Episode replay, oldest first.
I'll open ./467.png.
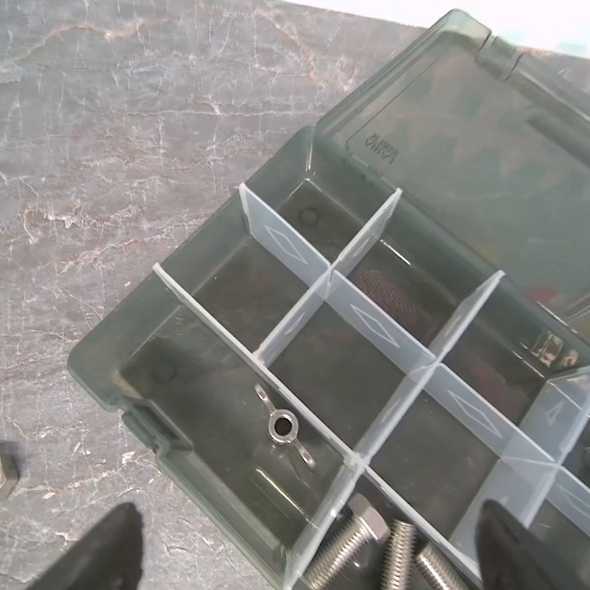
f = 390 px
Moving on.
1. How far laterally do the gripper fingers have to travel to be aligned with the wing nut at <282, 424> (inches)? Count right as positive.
-0.5
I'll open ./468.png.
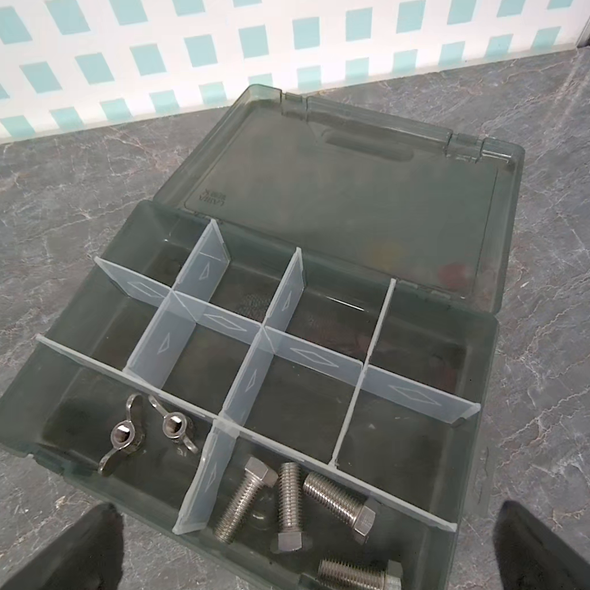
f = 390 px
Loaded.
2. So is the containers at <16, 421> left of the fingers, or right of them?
left
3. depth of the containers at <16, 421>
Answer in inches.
10.7
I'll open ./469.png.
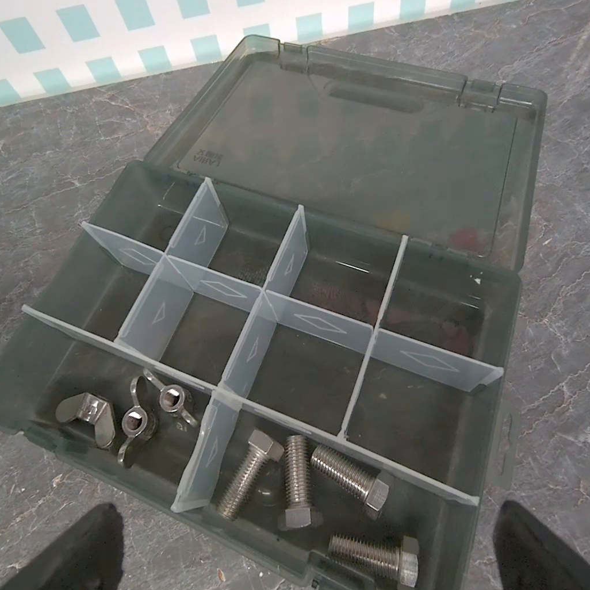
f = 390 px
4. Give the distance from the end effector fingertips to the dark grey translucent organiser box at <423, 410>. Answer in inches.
7.2
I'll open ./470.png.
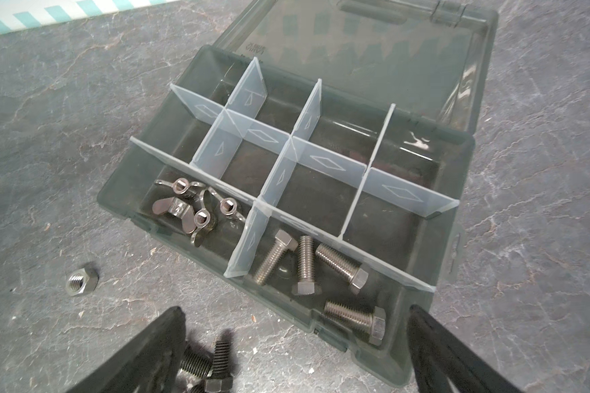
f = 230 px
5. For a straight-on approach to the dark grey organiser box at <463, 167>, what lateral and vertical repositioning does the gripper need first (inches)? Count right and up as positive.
(5.8, 0.7)
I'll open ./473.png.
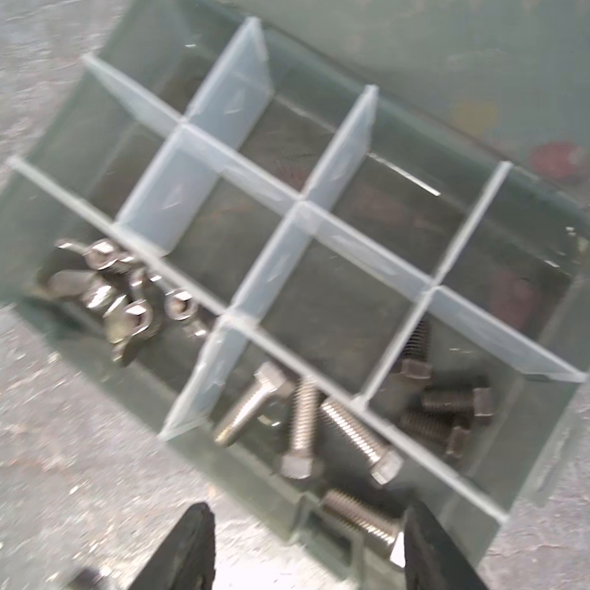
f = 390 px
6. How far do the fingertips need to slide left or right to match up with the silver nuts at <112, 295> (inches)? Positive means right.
-4.5
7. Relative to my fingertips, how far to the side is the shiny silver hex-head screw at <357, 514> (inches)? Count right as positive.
1.1
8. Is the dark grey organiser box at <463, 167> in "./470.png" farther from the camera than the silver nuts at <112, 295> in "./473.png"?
no
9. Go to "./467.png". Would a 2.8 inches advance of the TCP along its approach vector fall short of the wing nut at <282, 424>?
yes
